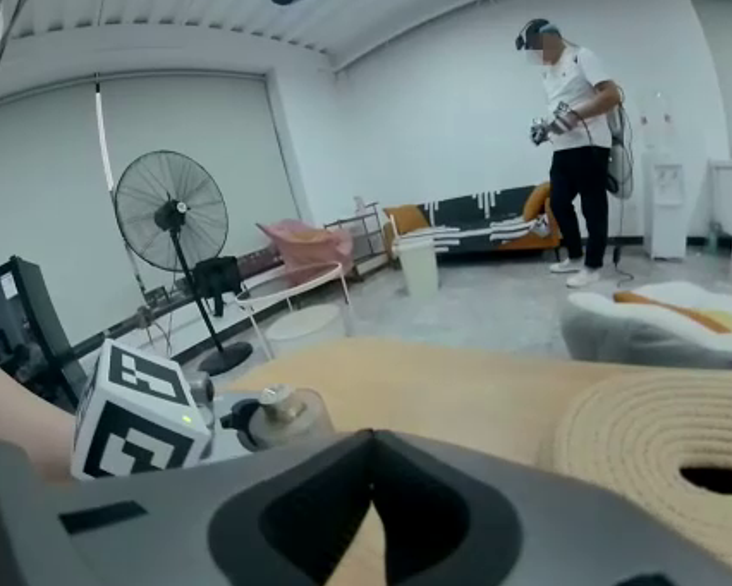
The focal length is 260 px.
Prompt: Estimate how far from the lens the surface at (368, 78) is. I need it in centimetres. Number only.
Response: 279.0

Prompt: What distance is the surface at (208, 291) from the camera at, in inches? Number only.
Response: 79.5

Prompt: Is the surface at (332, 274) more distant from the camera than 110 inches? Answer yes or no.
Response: no

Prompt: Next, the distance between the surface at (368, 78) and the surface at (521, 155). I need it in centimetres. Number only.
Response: 214.0

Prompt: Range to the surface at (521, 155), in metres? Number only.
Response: 2.216

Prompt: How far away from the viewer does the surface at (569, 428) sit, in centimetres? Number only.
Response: 20.2

